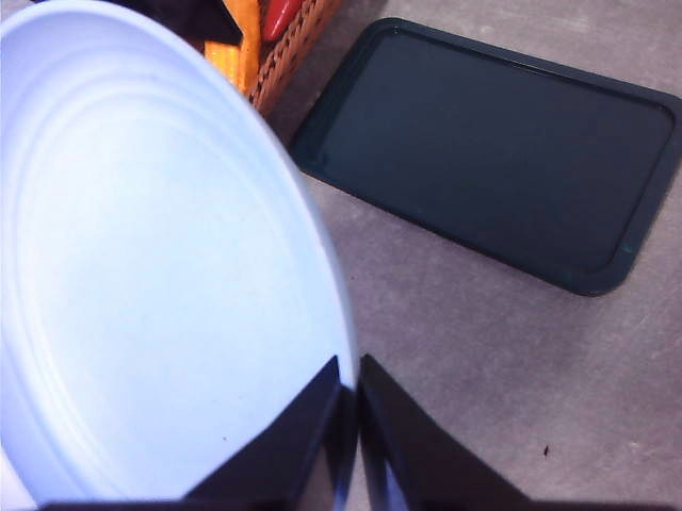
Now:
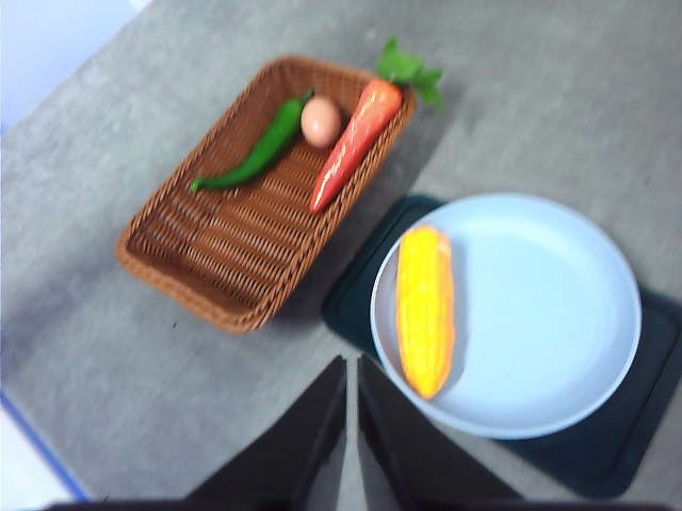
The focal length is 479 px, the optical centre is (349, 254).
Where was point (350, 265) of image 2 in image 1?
[317, 100]
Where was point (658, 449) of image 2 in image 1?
[655, 242]
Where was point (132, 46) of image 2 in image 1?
out of view
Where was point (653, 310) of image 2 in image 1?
[647, 107]
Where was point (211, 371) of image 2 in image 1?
hidden
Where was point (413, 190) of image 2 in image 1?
[383, 15]
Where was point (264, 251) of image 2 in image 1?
hidden
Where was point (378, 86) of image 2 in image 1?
out of view
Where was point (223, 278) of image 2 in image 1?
hidden
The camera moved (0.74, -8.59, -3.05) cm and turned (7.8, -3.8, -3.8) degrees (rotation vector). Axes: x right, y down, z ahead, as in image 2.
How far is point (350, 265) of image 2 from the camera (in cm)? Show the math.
Match in image 1: (317, 100)
Lens distortion: small
Without the rotation = (317, 100) rotated by (-7.8, 3.8, 3.8) degrees = (357, 169)
Shift in y = 169 - 265 = -96 px
Pixels from centre = 169 - 254 = -85 px
Depth = (focal length * move down - pixels from centre * move ahead) / shift = (479 * (-8.59) - (-85) * (-3.05)) / (-96) = (-4114.61 - 259.25) / (-96) = -4373.86 / (-96) = 45.6 cm
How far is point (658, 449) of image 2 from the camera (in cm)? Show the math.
Match in image 1: (655, 242)
Lens distortion: small
Without the rotation = (655, 242) rotated by (-7.8, 3.8, 3.8) degrees = (703, 331)
Shift in y = 331 - 449 = -118 px
Pixels from centre = 331 - 254 = 77 px
Depth = (focal length * move down - pixels from centre * move ahead) / shift = (479 * (-8.59) - 77 * (-3.05)) / (-118) = (-4114.61 - (-234.85)) / (-118) = -3879.76 / (-118) = 32.9 cm
